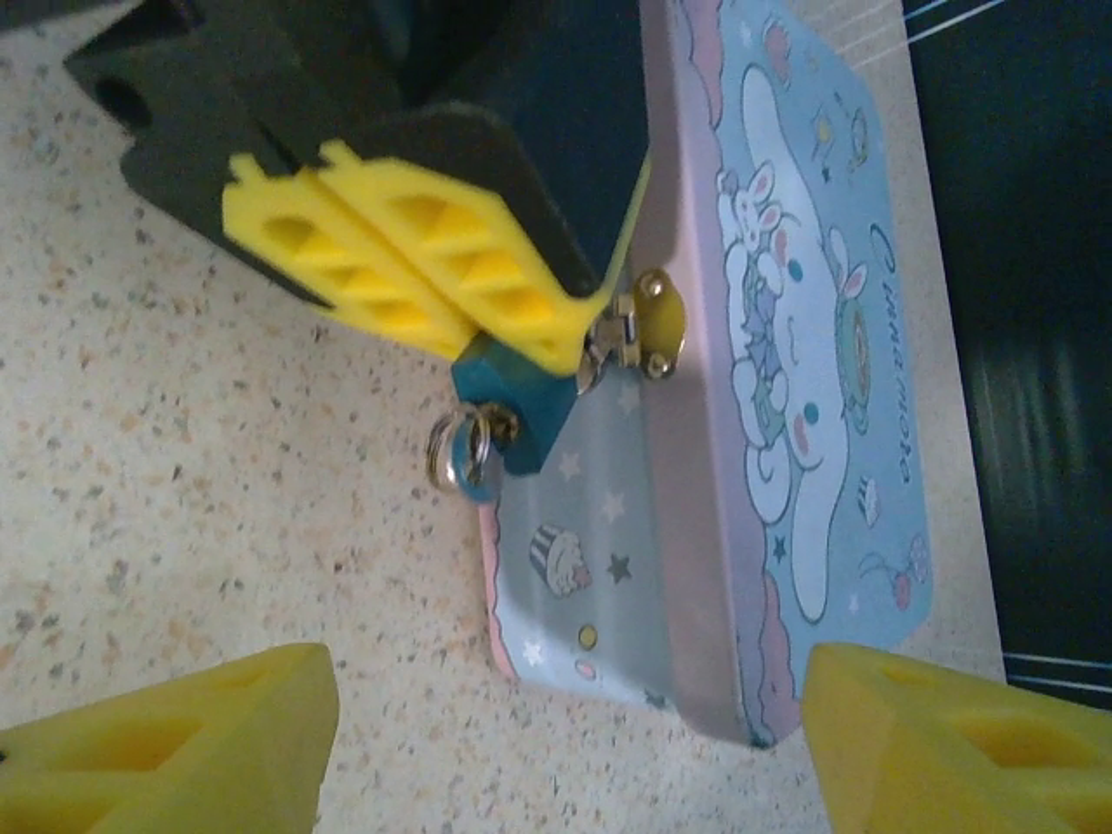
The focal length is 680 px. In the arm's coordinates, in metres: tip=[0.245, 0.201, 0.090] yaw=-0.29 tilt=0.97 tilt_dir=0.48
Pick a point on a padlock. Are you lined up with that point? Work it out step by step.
Padlock: at (515, 391)
Spot straight below the gripper: (301, 622)
Error right in the image: about 0.007 m
Error up in the image: about 0.044 m
Image right, in the arm's axes = (cos(yaw), sin(yaw)) = (cos(-0.29), sin(-0.29)) = (0.958, -0.286)
Image up, in the arm's axes = (-sin(yaw), cos(yaw)) = (0.286, 0.958)
Move = error right * image right + error up * image up = 0.007 * (0.958, -0.286) + 0.044 * (0.286, 0.958) = (0.019, 0.040) m
New position = tip + move = (0.245, 0.201) + (0.019, 0.040) = (0.264, 0.241) m
Length of the move = sqrt(0.019^2 + 0.040^2) = 0.044 m
Lined up (within 0.02 m)? 0.044 >= 0.02, so no
